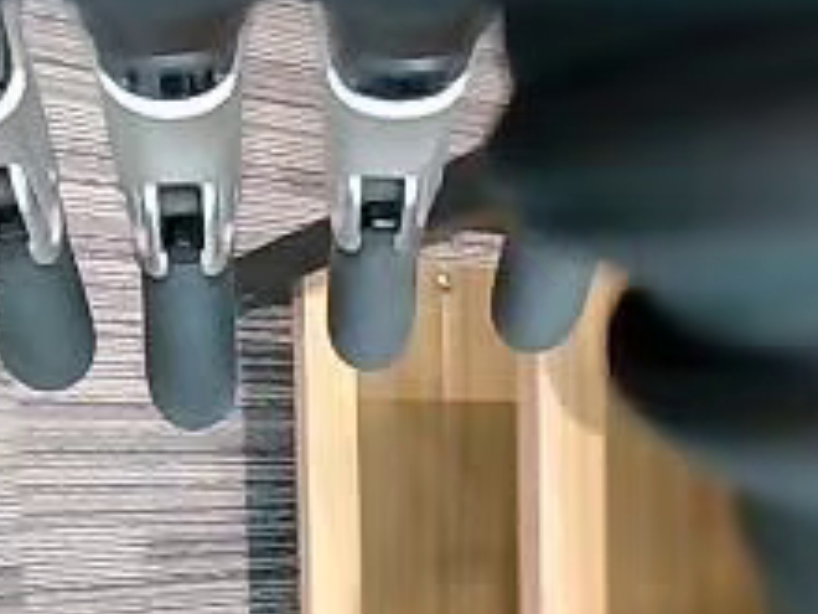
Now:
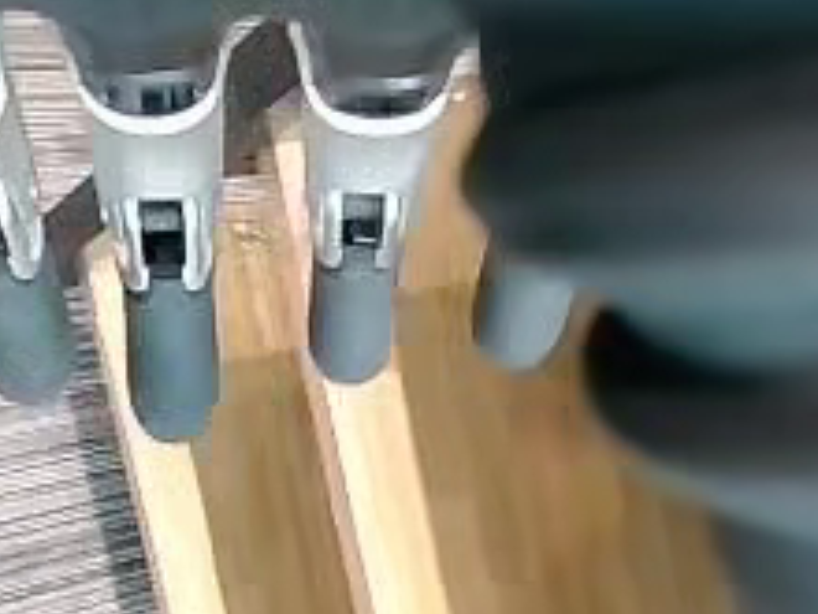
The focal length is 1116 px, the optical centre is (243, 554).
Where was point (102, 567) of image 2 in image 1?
[246, 569]
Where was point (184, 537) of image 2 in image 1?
[338, 555]
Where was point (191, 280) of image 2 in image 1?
moved
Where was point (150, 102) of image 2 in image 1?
on the gripper
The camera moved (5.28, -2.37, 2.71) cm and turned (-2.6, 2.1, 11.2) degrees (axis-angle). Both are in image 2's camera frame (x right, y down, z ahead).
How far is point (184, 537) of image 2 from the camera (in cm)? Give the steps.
Same point in image 1: (338, 555)
Lens distortion: small
With the camera's turn undone = (338, 555) rotated by (2.6, -2.1, -11.2) degrees = (291, 490)
Parallax in x = 291 - 184 = 107 px
Pixels from centre = 291 - 243 = 48 px
Depth = (focal length × move right - pixels from centre × move ahead) / parallax = (1116 × 5.28 - 48 × 2.71) / 107 = (5892.48 - 130.08) / 107 = 5762.4 / 107 = 53.9 cm
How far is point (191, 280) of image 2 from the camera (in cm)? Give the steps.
Same point in image 1: it moved, so can't triangulate
Estimated depth ≈ 14.5 cm
